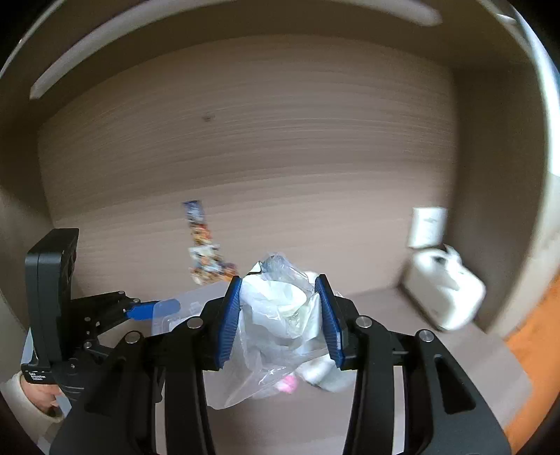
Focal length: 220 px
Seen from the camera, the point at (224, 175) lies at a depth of 31.8 centimeters.
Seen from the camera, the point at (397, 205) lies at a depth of 36.9 centimeters.
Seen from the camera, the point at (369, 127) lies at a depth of 30.4 centimeters.
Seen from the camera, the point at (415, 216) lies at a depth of 37.9 centimeters.
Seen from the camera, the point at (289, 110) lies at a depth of 28.6 centimeters.
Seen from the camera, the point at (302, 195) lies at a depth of 34.5 centimeters.
